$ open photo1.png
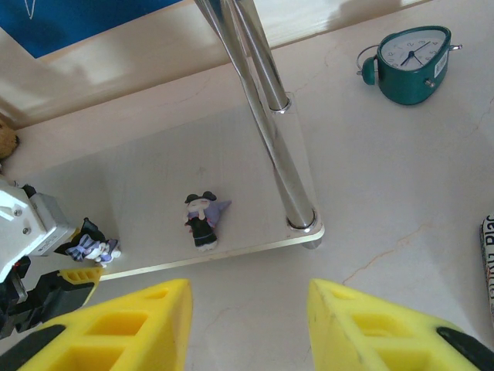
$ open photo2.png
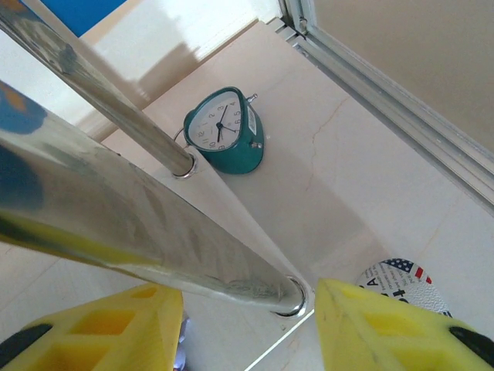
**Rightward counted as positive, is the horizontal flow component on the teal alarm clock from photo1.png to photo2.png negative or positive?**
Negative

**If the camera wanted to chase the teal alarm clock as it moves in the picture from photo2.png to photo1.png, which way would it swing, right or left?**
Right

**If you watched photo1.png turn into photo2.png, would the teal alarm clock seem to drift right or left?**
Left

